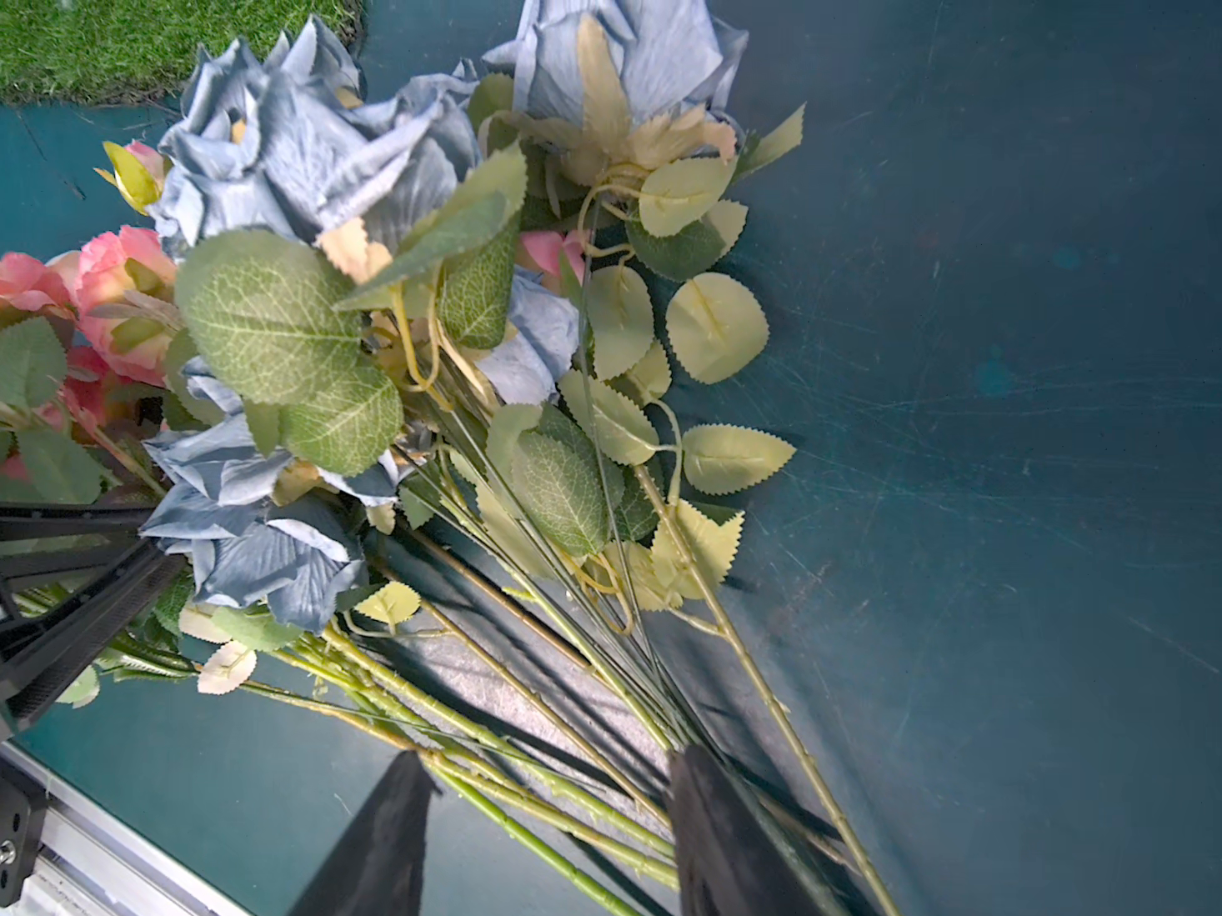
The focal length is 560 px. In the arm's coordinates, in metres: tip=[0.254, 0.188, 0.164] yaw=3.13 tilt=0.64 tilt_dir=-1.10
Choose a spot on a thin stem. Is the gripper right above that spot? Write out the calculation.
Thin stem: pixel (652, 491)
Where the gripper would land: (656, 635)
Offset right in the picture: about 0.002 m
Offset up in the picture: about 0.056 m
Picture right, in the arm's axes = (cos(yaw), sin(yaw)) = (cos(3.13), sin(3.13)) = (-1.000, 0.012)
Picture up, in the arm's axes = (-sin(yaw), cos(yaw)) = (-0.012, -1.000)
Move = offset right * picture right + offset up * picture up = 0.002 * (-1.000, 0.012) + 0.056 * (-0.012, -1.000) = (-0.003, -0.056) m
New position = tip + move = (0.254, 0.188) + (-0.003, -0.056) = (0.251, 0.132) m
Length of the move = sqrt((-0.003)^2 + (-0.056)^2) = 0.056 m
Lined up (within 0.02 m)? 0.056 >= 0.02, so no
